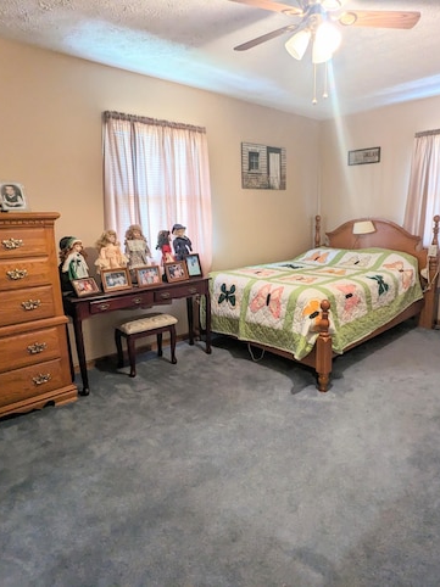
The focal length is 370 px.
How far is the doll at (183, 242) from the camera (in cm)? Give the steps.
Edges: (179, 223), (183, 260)
Physical size ≈ 34.4 cm
Apparent size = √((183 − 179)² + (260 − 223)²) = 37 px
Depth = focal length × physical size / apparent size = 370 × 34.4 / 37 = 344.0 cm
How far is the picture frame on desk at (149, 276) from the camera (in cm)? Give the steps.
Edges: (135, 278), (161, 274)
Physical size ≈ 21.4 cm
Apparent size = √((161 − 135)² + (278 − 274)²) = 26 px
Depth = focal length × physical size / apparent size = 370 × 21.4 / 26 = 304.5 cm
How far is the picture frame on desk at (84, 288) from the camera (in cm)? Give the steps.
Edges: (74, 291), (98, 285)
Physical size ≈ 18.0 cm
Apparent size = √((98 − 74)² + (291 − 285)²) = 25 px
Depth = focal length × physical size / apparent size = 370 × 18.0 / 25 = 266.4 cm
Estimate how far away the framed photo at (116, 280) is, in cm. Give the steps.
Edges: (101, 280), (130, 280)
Physical size ≈ 22.9 cm
Apparent size = 130 − 101 = 29 px
Depth = focal length × physical size / apparent size = 370 × 22.9 / 29 = 292.2 cm
